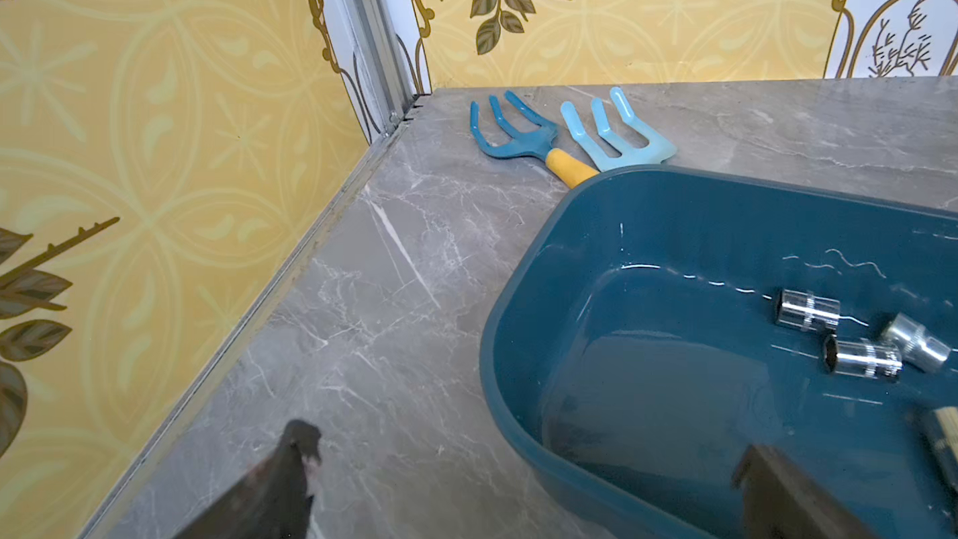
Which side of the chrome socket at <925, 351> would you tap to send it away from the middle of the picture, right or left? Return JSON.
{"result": "left"}

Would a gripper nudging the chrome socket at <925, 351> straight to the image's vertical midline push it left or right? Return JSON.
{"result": "left"}

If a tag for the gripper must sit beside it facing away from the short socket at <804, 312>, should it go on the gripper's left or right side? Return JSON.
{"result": "left"}

